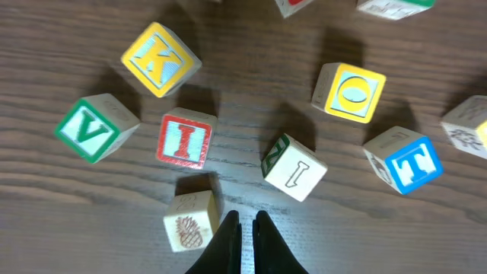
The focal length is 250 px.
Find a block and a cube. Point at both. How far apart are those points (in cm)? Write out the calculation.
Block: pixel (99, 125), depth ≈ 14.6 cm
Cube: pixel (293, 170), depth ≈ 15.5 cm
Difference across the image ≈ 12.0 cm
Depth difference = 15.5 - 14.6 = 0.9 cm
Total distance = √(difference across the image² + depth difference²) = √(12.0² + 0.9²) = 12.0 cm
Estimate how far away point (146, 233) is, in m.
0.200
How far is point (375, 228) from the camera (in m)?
0.203
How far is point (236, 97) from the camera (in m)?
0.174
